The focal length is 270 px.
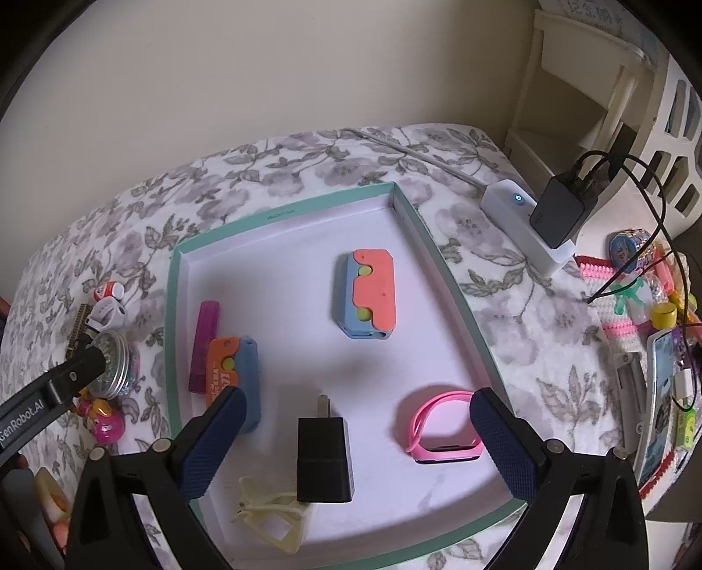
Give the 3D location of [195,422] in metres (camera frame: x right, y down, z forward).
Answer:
(-0.055, 0.039, 0.076)

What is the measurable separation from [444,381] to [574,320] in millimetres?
156

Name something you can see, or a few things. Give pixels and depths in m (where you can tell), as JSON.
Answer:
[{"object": "phone", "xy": [662, 395]}, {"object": "blue-and-orange block", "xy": [367, 301], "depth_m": 0.192}, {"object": "pale yellow clip", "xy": [272, 518], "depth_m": 0.142}, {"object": "black charger plug", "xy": [324, 459], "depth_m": 0.130}, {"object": "teal-rimmed white tray", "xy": [411, 220], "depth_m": 0.232}, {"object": "pink wristband", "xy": [442, 428], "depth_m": 0.169}]

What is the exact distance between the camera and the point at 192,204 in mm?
287

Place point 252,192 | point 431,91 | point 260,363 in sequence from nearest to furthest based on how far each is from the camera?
point 260,363
point 252,192
point 431,91

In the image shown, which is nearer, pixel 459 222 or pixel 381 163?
pixel 459 222

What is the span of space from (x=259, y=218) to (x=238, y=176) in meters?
0.136

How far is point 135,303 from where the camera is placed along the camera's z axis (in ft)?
0.743

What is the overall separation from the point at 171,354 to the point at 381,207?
23.7 cm

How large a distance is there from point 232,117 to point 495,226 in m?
0.407

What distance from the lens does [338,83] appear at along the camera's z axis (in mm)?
300

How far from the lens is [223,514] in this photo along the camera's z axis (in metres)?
0.141

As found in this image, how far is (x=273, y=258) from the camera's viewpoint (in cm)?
23.7

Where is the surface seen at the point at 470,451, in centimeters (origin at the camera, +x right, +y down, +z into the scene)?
(7.3, 9.1, 14.4)

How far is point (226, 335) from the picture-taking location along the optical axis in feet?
0.670

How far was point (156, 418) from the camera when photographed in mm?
174

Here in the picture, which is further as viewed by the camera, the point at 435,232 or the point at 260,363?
the point at 435,232

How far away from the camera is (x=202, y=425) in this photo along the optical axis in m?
0.074
